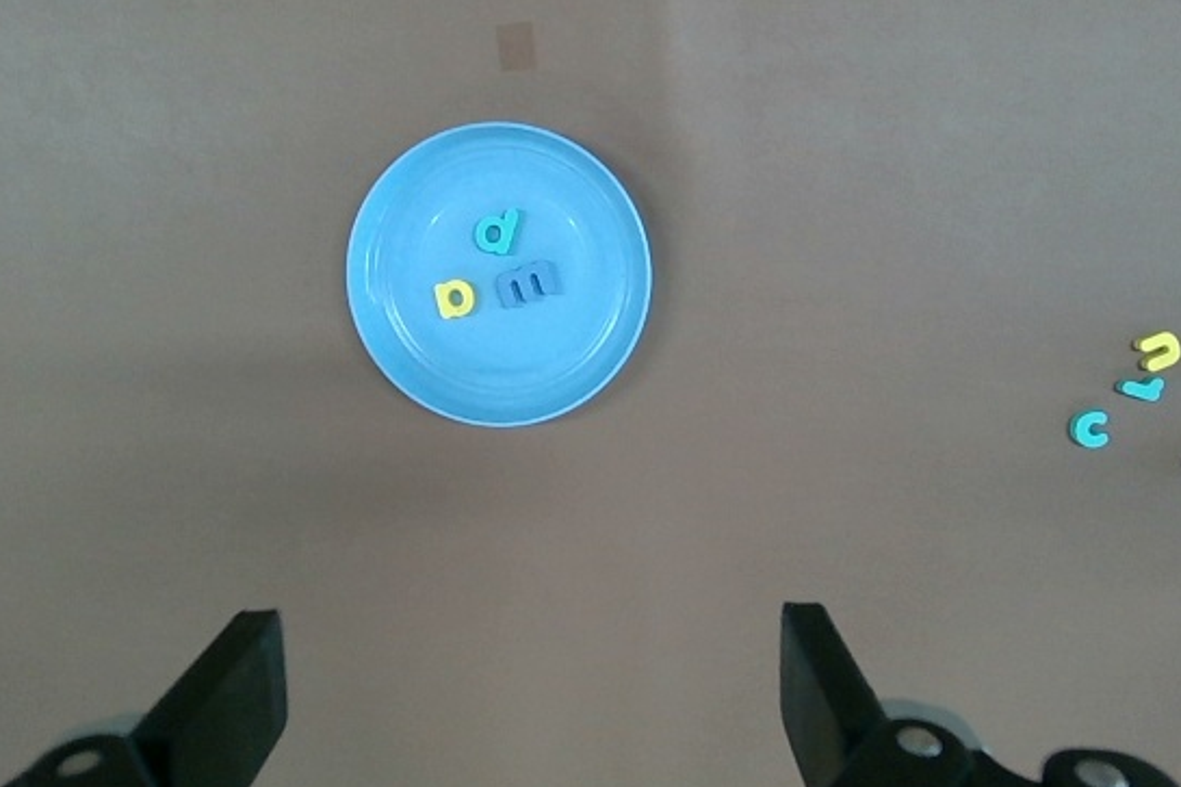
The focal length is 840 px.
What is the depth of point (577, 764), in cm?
61.1
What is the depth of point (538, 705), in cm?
60.6
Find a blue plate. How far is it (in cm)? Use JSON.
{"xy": [412, 371], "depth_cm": 56.6}
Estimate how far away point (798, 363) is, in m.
0.57
